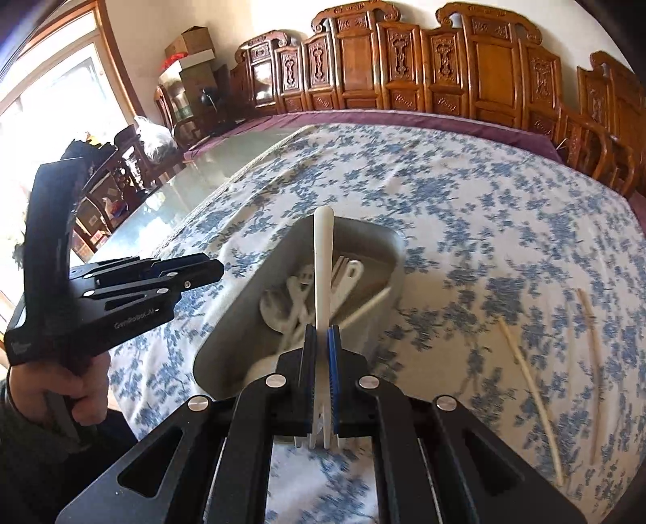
Of the white fork seen at [322, 262] and the grey metal tray seen at [242, 315], the one with the larger depth is the grey metal tray.
The spot at [252, 158] has a depth from the camera of 59.3 centimetres.
A straight line from the grey metal tray seen at [242, 315] to the spot at [415, 244] would be 21.0 centimetres long.
